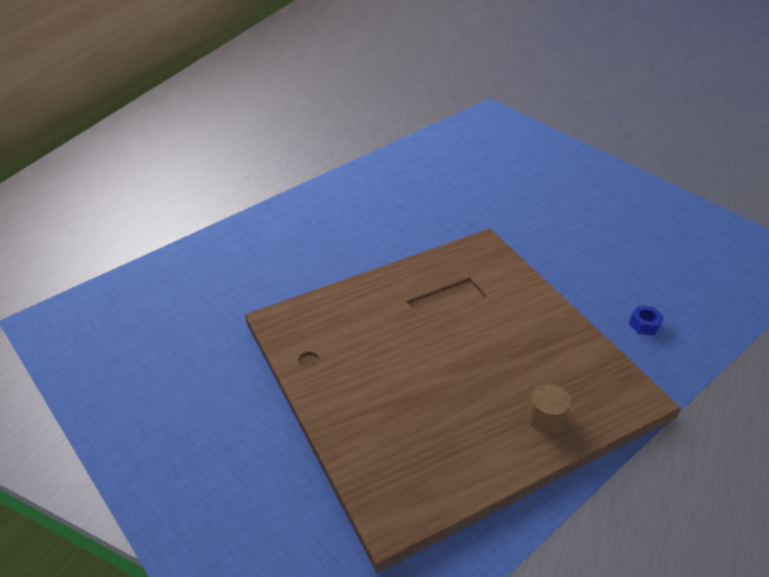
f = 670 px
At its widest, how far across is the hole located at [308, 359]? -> About 1.4cm
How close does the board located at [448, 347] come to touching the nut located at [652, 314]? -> About 2.9cm
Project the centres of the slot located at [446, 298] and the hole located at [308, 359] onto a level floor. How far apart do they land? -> About 11.2cm
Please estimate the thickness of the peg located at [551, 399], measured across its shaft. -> About 2.3cm
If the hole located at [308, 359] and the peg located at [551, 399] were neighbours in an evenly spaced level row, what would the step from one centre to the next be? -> About 15.8cm
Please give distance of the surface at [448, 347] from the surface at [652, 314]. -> About 15.1cm
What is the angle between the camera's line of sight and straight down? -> About 48°
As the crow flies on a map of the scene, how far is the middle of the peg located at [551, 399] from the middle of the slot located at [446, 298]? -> About 12.1cm
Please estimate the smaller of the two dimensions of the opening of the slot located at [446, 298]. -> About 2.4cm
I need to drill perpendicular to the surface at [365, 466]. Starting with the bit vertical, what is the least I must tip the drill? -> About 0°
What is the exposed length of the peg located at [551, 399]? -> About 1.9cm
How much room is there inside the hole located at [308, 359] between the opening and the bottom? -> About 0.4cm
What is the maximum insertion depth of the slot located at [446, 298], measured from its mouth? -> About 0.4cm
